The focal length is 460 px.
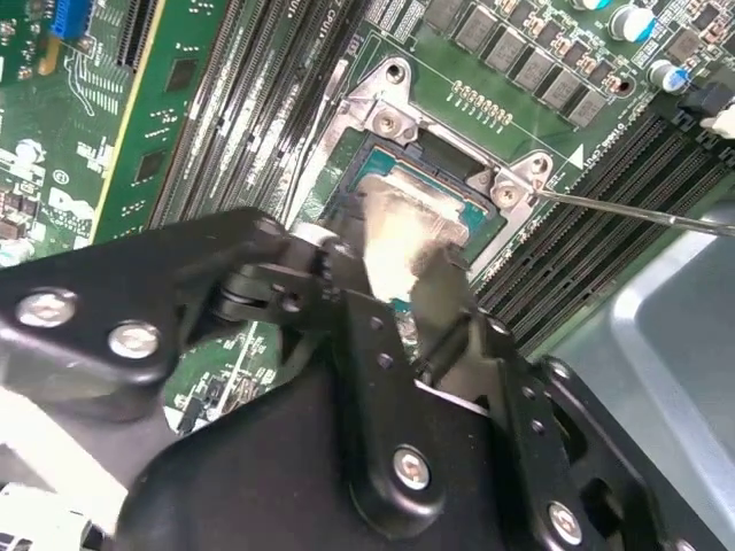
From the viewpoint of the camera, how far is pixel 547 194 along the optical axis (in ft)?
0.473

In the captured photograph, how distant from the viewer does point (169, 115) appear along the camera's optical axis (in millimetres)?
129

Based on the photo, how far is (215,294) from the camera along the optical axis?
0.097 metres

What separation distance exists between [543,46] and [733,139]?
0.201ft

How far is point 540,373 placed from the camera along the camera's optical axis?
0.369 feet

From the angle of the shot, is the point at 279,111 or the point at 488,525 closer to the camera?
the point at 488,525

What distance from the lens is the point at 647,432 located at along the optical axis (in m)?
0.146

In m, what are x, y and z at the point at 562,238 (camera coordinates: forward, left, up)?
(0.165, -0.072, 0.013)

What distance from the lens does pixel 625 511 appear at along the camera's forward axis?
0.287 ft

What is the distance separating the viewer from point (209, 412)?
0.228 meters

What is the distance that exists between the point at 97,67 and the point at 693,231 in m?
0.206

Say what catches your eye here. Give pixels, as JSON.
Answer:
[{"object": "thin locking lever", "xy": [632, 209]}]

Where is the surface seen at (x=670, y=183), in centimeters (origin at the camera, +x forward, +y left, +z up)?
(15.0, -10.1, 3.0)

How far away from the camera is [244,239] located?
3.93 inches

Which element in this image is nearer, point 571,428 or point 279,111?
point 571,428

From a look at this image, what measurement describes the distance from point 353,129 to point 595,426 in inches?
4.18

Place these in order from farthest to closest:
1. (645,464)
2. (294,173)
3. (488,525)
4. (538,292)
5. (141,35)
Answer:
(538,292), (294,173), (141,35), (645,464), (488,525)

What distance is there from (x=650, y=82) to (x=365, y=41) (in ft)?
0.281
